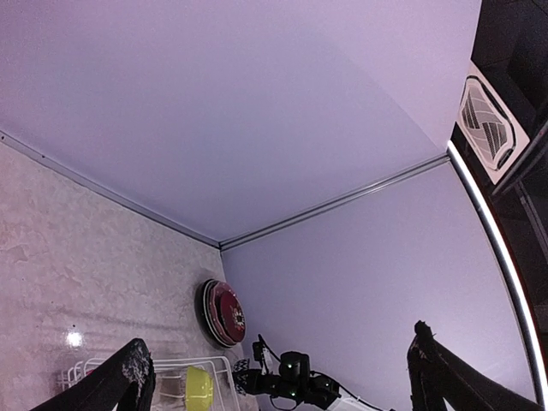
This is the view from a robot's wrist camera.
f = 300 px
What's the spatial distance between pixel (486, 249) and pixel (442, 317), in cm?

28.5 centimetres

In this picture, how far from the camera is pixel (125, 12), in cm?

32.6 centimetres

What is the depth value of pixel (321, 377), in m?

0.669 metres

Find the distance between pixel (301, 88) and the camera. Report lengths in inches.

22.3 inches

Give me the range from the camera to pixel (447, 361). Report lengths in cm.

7.0 centimetres

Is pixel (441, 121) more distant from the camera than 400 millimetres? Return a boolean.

true

